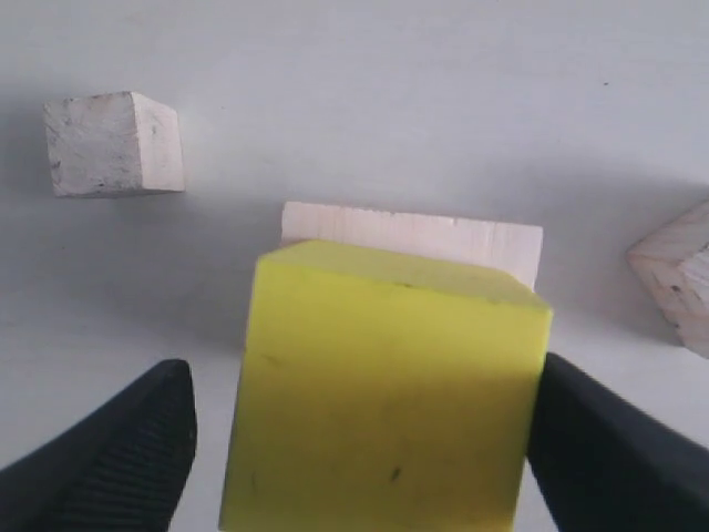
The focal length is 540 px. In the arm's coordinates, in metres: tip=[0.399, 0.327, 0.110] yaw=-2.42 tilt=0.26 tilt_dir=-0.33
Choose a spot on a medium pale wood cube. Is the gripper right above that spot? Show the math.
Medium pale wood cube: pixel (507, 248)
Where the gripper would land: (359, 399)
Error right in the picture: about 0.038 m
Error up in the picture: about 0.028 m
Picture right, in the arm's axes = (cos(yaw), sin(yaw)) = (cos(-2.42), sin(-2.42)) = (-0.751, -0.661)
Picture up, in the arm's axes = (-sin(yaw), cos(yaw)) = (0.661, -0.751)
Move = error right * picture right + error up * picture up = 0.038 * (-0.751, -0.661) + 0.028 * (0.661, -0.751) = (-0.010, -0.046) m
Goal = tip + move = (0.399, 0.327) + (-0.010, -0.046) = (0.389, 0.281) m
Length of the move = sqrt((-0.010)^2 + (-0.046)^2) = 0.047 m
Lined up (within 0.02 m)? 0.047 >= 0.02, so no
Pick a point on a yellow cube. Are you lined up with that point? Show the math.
Yellow cube: pixel (392, 366)
Where the gripper would land: (359, 399)
Error right in the picture: about 0.007 m
Error up in the picture: about 0.011 m
Picture right, in the arm's axes = (cos(yaw), sin(yaw)) = (cos(-2.42), sin(-2.42)) = (-0.751, -0.661)
Picture up, in the arm's axes = (-sin(yaw), cos(yaw)) = (0.661, -0.751)
Move = error right * picture right + error up * picture up = 0.007 * (-0.751, -0.661) + 0.011 * (0.661, -0.751) = (0.002, -0.013) m
Goal = tip + move = (0.399, 0.327) + (0.002, -0.013) = (0.401, 0.314) m
Length of the move = sqrt(0.002^2 + (-0.013)^2) = 0.013 m
Lined up (within 0.02 m)? 0.013 < 0.02, so yes
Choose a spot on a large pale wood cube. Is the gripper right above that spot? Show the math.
Large pale wood cube: pixel (114, 143)
Where the gripper would land: (359, 399)
Error right in the picture: about -0.109 m
Error up in the picture: about 0.059 m
Picture right, in the arm's axes = (cos(yaw), sin(yaw)) = (cos(-2.42), sin(-2.42)) = (-0.751, -0.661)
Picture up, in the arm's axes = (-sin(yaw), cos(yaw)) = (0.661, -0.751)
Move = error right * picture right + error up * picture up = -0.109 * (-0.751, -0.661) + 0.059 * (0.661, -0.751) = (0.121, 0.028) m
Goal = tip + move = (0.399, 0.327) + (0.121, 0.028) = (0.520, 0.355) m
Length of the move = sqrt(0.121^2 + 0.028^2) = 0.124 m
Lined up (within 0.02 m)? 0.124 >= 0.02, so no
